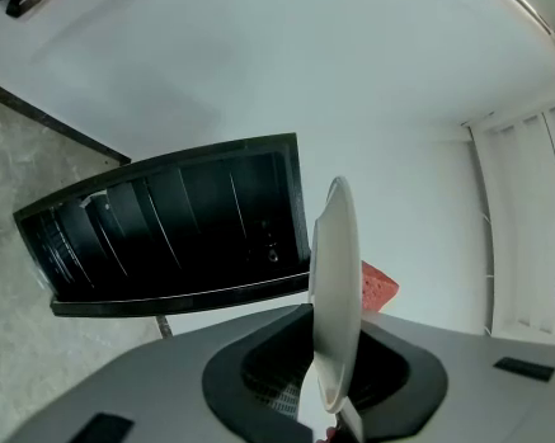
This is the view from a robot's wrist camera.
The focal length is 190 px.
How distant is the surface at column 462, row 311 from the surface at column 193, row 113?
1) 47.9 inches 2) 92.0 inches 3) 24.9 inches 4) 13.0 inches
2) 92.0 inches
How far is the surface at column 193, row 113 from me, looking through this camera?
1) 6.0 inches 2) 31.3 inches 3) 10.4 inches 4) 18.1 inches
2) 31.3 inches
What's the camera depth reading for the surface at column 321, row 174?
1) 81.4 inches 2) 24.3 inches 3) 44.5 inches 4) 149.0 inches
3) 44.5 inches
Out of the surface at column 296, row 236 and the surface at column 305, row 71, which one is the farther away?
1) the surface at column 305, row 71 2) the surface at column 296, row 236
1) the surface at column 305, row 71
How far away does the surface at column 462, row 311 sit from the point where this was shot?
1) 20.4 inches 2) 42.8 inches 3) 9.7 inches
2) 42.8 inches
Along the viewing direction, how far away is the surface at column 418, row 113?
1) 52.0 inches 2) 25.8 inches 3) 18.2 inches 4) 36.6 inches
4) 36.6 inches
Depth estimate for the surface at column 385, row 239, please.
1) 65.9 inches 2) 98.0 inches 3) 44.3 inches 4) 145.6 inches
3) 44.3 inches
